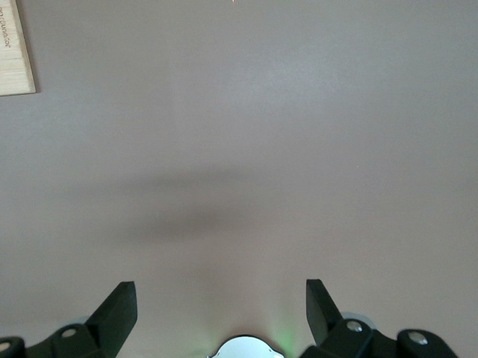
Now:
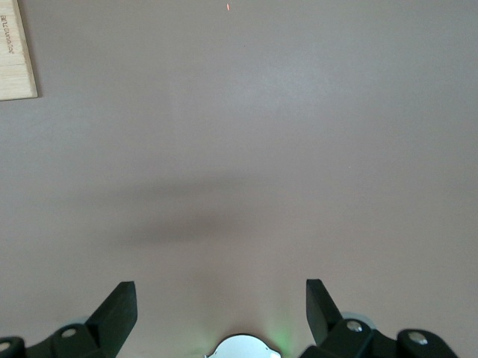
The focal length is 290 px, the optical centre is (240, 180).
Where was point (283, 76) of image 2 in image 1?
[289, 72]
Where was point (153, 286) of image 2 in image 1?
[155, 286]
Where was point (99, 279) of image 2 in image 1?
[100, 279]
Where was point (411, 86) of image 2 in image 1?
[422, 83]
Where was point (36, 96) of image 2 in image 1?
[34, 92]
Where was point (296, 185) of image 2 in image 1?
[301, 184]
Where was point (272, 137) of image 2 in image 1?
[278, 135]
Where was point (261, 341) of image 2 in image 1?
[264, 342]
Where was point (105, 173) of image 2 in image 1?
[106, 171]
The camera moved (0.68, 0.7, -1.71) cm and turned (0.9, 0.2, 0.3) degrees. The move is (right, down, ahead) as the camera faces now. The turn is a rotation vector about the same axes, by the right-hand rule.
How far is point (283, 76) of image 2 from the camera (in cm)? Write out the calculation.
Same point in image 1: (289, 72)
Lens distortion: small
Without the rotation = (289, 72) rotated by (-0.9, -0.2, -0.3) degrees = (287, 77)
Parallax in x = 287 - 283 = 4 px, too small to triangulate
Depth by eye ≈ 58.9 cm
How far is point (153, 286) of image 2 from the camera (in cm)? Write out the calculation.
Same point in image 1: (155, 286)
Lens distortion: small
Without the rotation = (155, 286) rotated by (-0.9, -0.2, -0.3) degrees = (154, 292)
Parallax in y = 292 - 286 = 6 px, too small to triangulate
Depth by eye ≈ 68.8 cm
